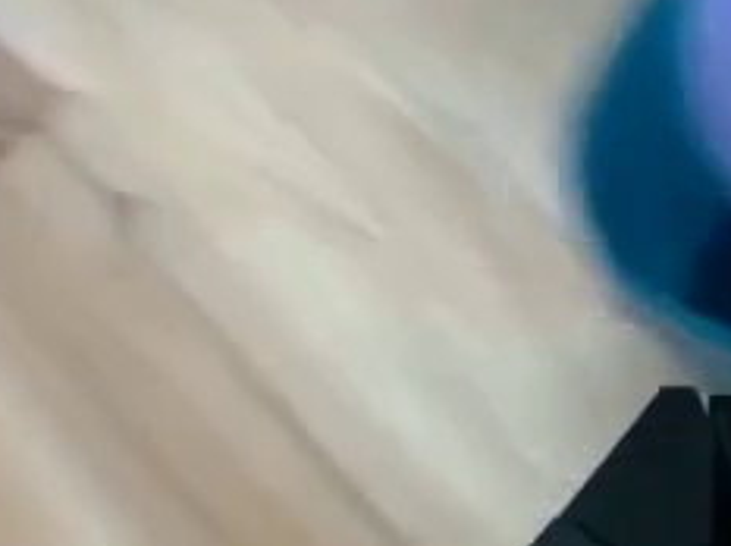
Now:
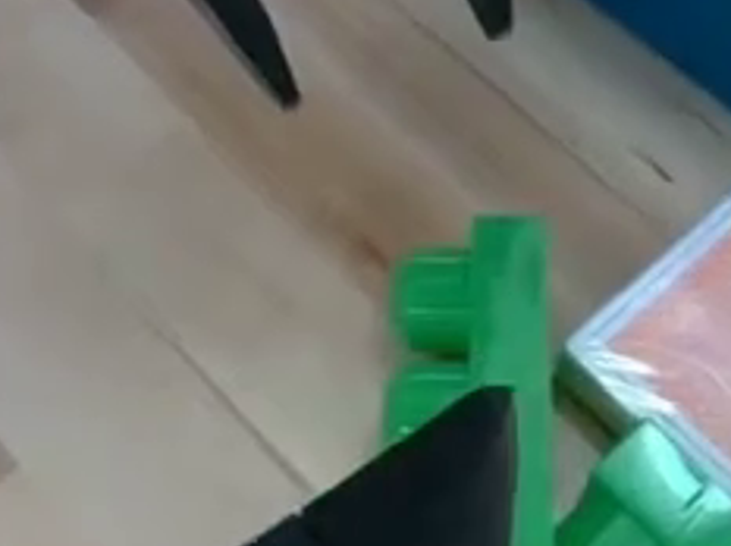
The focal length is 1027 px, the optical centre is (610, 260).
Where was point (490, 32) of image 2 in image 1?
moved
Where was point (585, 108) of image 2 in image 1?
out of view
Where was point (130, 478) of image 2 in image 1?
out of view
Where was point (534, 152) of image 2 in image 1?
out of view
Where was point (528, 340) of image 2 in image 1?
out of view
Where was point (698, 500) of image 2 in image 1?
out of view
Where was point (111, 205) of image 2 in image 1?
out of view
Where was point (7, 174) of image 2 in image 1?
out of view
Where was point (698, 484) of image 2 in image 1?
out of view
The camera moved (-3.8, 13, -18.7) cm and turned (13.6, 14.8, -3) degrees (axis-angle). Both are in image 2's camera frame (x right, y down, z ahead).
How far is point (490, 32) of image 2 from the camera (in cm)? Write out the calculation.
Same point in image 1: it moved, so can't triangulate
Estimated depth: about 22.4 cm
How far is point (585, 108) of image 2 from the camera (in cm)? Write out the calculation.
Same point in image 1: out of view, so can't triangulate
Estimated depth: about 32.1 cm
